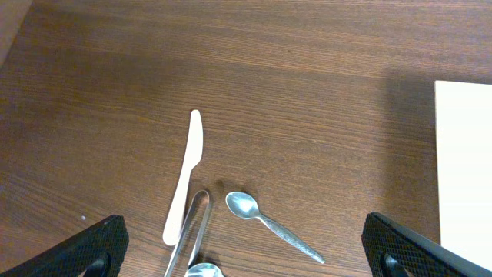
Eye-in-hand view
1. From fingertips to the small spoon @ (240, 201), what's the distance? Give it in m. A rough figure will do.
Around 0.22 meters to the small spoon @ (240, 201).
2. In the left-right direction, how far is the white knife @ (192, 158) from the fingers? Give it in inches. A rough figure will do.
Around 3 inches left.
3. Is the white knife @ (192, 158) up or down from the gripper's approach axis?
The gripper should go down.
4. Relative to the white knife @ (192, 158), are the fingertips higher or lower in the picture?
In the picture, the fingertips appear lower than the white knife @ (192, 158).
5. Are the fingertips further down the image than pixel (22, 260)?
No.
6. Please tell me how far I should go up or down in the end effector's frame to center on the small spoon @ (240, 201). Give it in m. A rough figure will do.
You'd move 0.13 meters down.
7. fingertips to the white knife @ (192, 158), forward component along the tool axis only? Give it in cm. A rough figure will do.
22 centimeters from the fingertips.
